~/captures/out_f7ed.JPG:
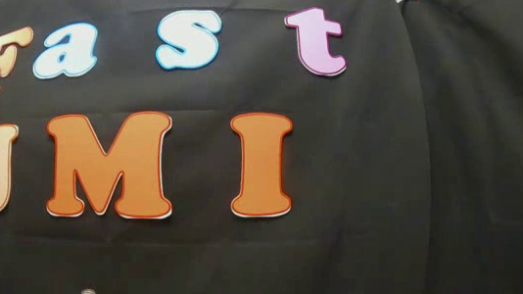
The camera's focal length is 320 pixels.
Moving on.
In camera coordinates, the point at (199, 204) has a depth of 755 millimeters.
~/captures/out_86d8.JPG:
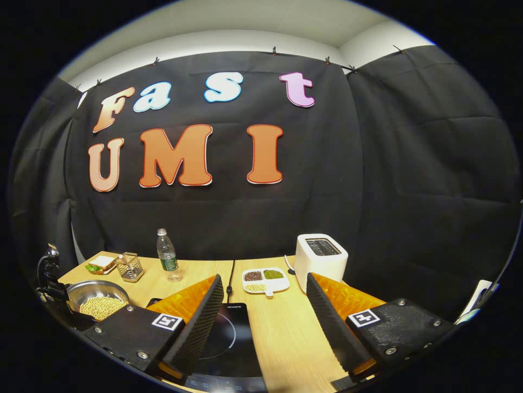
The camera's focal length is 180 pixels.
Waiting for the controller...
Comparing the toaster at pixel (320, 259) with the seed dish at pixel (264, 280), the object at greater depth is the seed dish.
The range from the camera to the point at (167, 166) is 666 millimeters.
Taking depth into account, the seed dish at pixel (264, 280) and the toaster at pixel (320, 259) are 238 millimeters apart.
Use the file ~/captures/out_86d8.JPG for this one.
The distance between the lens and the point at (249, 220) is 757 millimeters.
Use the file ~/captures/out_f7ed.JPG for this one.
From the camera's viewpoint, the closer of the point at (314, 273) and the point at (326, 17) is the point at (314, 273).
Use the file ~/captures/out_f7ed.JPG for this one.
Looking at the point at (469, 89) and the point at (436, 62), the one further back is the point at (436, 62).
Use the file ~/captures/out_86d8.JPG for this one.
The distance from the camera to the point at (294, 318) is 337 millimeters.
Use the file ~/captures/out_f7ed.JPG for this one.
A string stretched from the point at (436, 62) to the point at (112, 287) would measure 1237 millimeters.
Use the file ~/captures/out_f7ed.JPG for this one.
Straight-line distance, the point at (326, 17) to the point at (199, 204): 763 millimeters.
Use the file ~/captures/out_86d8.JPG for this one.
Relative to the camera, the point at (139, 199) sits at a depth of 661 millimeters.
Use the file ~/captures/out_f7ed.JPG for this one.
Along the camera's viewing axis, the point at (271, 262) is 758 millimeters out.
